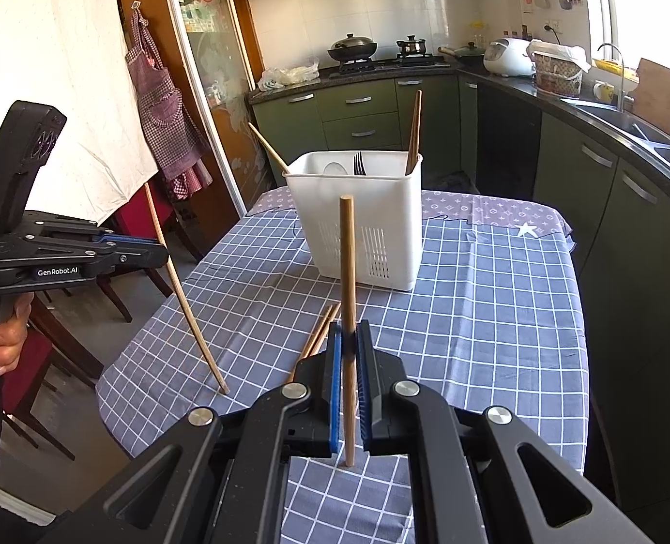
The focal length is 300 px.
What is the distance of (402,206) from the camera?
0.898 ft

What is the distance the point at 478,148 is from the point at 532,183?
0.605 m

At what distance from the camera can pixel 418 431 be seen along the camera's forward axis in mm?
65

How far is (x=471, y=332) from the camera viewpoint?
29.9 centimetres

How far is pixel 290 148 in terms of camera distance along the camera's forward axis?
70.45 inches

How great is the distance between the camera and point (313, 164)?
34.7cm

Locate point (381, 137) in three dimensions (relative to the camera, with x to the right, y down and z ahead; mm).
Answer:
(290, -843, 1721)

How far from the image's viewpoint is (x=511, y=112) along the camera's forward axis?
95.5 centimetres

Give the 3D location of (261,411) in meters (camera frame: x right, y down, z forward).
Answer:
(-0.020, 0.037, 0.072)

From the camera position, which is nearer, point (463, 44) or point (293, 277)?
point (293, 277)

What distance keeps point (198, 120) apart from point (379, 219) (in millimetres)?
1218

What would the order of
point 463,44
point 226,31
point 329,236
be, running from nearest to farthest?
point 329,236 < point 226,31 < point 463,44

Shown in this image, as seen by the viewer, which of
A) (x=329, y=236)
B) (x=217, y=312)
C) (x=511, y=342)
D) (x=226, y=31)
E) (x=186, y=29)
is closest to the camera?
(x=511, y=342)

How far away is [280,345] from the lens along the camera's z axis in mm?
342

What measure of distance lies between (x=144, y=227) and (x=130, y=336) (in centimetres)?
68.0

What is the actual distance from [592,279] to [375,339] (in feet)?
2.678

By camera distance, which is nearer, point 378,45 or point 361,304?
point 361,304

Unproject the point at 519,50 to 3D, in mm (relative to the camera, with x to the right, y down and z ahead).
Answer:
(876, -1049, 916)

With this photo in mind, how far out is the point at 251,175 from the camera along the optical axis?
1.611m

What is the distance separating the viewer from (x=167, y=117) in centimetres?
103.6

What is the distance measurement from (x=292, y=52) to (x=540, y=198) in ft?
6.264

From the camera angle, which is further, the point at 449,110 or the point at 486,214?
the point at 449,110

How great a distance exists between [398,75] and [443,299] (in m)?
1.620
